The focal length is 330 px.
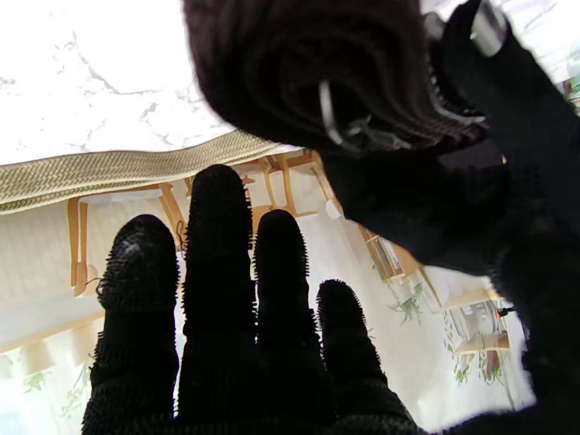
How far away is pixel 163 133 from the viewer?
1.126 ft

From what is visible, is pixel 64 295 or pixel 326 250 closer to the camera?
pixel 64 295

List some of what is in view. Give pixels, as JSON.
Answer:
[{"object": "dark knit belt", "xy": [328, 66]}]

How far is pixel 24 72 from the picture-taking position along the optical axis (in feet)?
0.613

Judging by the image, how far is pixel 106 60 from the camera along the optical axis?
198 mm

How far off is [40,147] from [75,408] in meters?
0.351

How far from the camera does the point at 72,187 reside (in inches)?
12.78

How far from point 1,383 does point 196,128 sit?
1.299ft

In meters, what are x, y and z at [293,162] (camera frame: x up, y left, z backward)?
(0.127, -0.007, -0.765)

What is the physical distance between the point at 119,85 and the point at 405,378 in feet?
2.858

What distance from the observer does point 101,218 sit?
515 millimetres

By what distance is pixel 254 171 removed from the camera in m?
0.694

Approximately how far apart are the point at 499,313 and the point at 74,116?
1378 mm

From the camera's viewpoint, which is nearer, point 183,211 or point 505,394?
point 183,211

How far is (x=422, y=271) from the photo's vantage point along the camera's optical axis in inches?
37.96

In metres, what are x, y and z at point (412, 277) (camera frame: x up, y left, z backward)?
(-0.170, -0.347, -0.930)

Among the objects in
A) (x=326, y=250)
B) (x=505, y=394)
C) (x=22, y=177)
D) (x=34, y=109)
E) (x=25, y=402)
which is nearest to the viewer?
(x=34, y=109)

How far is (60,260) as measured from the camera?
469 millimetres
